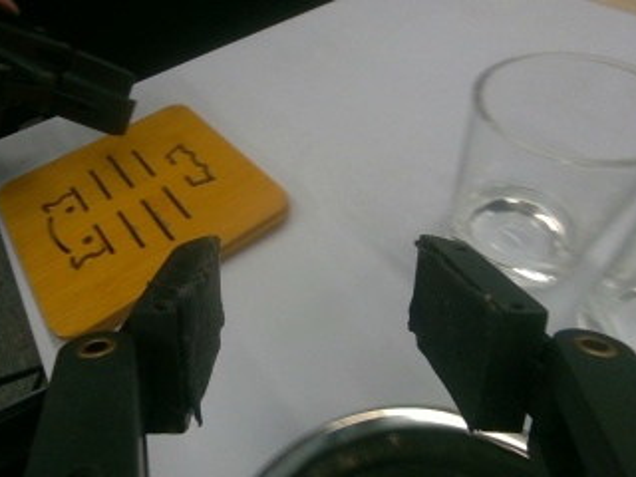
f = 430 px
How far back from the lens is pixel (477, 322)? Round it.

The depth is 8 cm.

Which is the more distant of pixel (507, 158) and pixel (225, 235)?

Pixel (225, 235), it's more distant.

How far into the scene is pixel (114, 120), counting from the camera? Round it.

Maybe 24 cm.

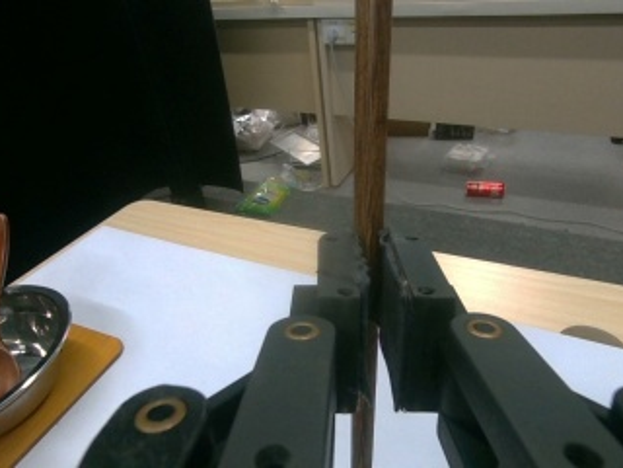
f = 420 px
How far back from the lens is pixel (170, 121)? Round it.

The depth is 145 cm.

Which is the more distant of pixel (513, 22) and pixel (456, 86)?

Pixel (456, 86), it's more distant.

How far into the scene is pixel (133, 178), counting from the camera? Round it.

Maybe 141 cm.

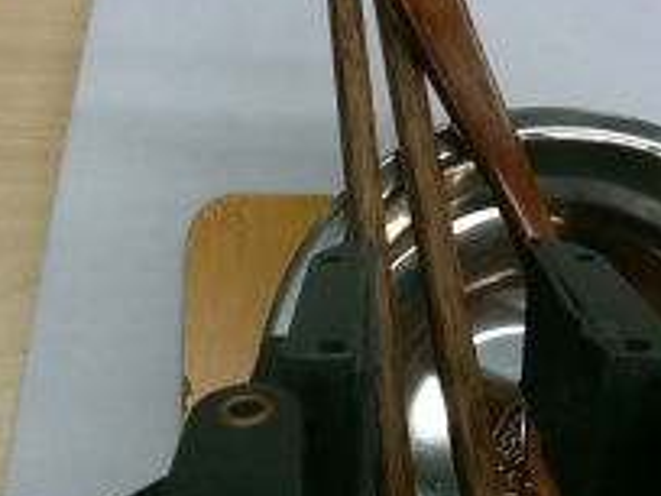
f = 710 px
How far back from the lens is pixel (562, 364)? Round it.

The depth is 9 cm.

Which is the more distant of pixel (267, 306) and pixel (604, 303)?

Pixel (267, 306), it's more distant.

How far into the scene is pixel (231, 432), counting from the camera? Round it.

Maybe 7 cm.

